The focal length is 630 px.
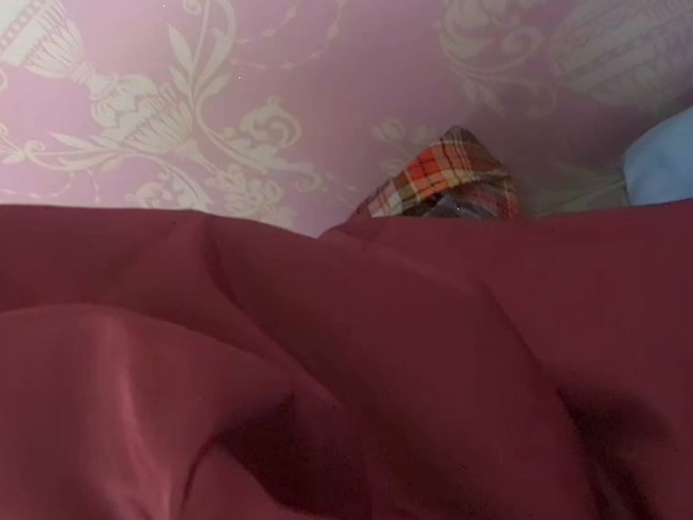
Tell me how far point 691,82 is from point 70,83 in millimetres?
416

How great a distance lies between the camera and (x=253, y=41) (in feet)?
1.354

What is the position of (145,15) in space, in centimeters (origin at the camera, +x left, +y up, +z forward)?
(13.1, 15.1, 38.6)

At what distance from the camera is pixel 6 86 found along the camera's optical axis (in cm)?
42.2

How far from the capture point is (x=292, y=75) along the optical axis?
439mm

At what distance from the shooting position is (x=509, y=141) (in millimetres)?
506

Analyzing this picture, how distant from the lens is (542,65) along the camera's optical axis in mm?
450

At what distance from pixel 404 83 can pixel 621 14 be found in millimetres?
126

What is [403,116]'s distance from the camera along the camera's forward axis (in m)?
0.477

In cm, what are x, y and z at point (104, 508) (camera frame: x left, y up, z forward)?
(4.2, -4.1, 10.5)

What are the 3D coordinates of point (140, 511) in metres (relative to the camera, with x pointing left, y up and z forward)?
(0.035, -0.040, 0.102)

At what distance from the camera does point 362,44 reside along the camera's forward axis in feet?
1.389

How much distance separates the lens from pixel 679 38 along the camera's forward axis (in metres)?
0.442

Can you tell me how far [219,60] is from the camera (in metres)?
0.421

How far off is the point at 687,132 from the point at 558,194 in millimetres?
127
